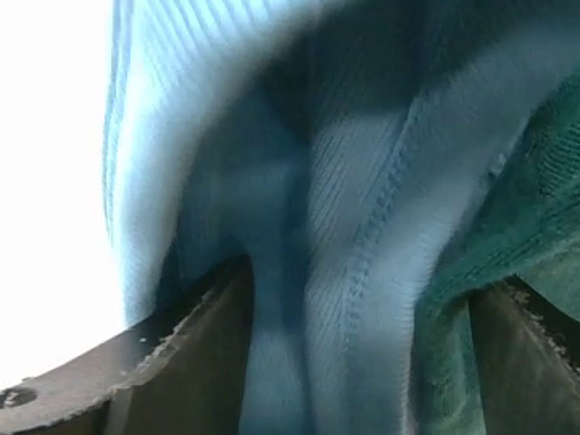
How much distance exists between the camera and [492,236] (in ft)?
0.362

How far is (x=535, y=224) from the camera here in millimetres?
104

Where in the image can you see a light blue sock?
(318, 215)

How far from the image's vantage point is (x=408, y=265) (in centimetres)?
11.5

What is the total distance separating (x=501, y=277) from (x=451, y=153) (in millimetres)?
25

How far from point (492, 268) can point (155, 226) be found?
0.214 feet

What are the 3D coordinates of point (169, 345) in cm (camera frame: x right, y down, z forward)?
(-1.8, 1.9, 9.3)

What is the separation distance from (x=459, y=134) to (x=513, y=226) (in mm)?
19

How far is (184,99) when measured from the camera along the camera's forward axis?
0.109 meters

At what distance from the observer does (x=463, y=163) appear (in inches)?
4.41

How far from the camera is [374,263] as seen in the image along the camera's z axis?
0.117 meters

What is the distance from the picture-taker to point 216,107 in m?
0.109

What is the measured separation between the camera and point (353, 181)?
11.7 cm

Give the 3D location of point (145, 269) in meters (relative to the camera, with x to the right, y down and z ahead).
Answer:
(-0.029, 0.010, 0.127)
